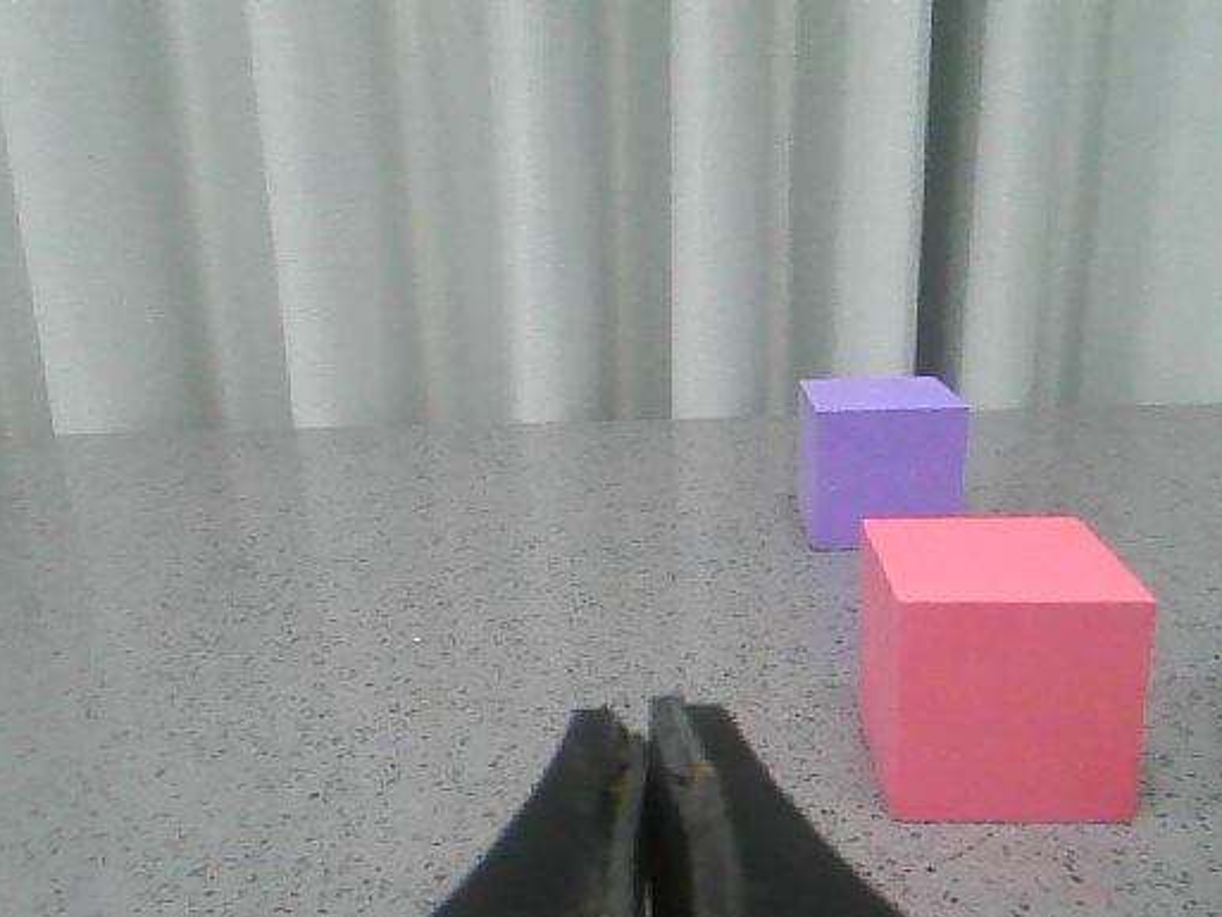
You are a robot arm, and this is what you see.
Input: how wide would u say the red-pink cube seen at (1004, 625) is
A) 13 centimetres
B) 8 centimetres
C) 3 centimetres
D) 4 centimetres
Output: B)
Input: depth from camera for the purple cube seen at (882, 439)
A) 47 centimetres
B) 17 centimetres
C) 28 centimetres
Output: A)
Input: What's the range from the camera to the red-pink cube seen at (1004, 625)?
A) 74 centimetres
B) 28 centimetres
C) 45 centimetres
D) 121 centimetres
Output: B)
